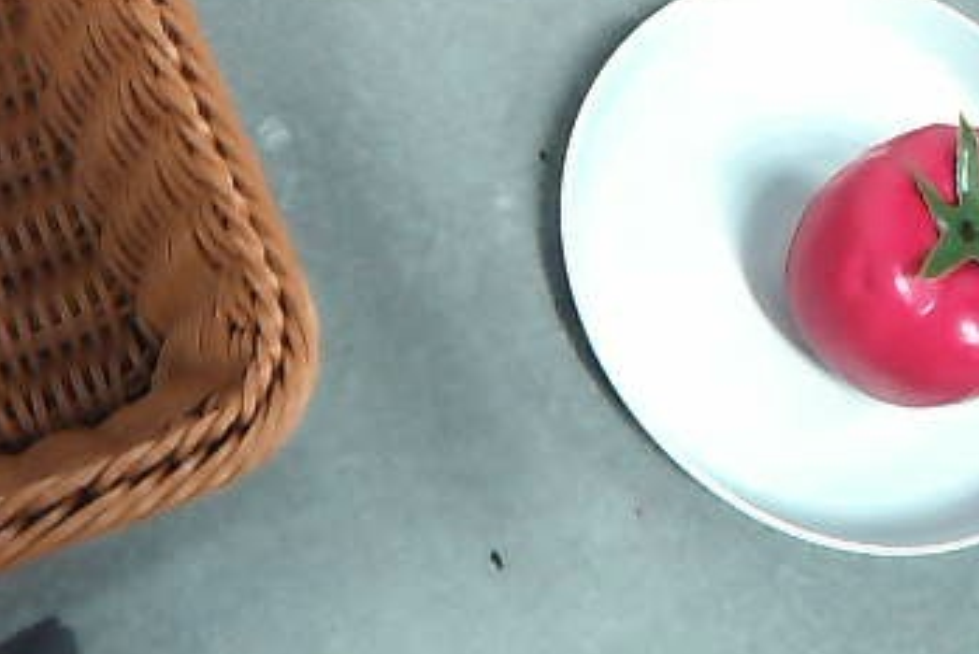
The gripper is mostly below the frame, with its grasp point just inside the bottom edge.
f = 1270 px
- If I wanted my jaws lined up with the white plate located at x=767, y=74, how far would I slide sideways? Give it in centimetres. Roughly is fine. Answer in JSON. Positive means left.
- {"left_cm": -7}
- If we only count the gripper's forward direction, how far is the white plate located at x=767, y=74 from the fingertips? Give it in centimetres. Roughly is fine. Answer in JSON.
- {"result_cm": 31}
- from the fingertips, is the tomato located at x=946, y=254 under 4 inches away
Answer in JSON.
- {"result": false}
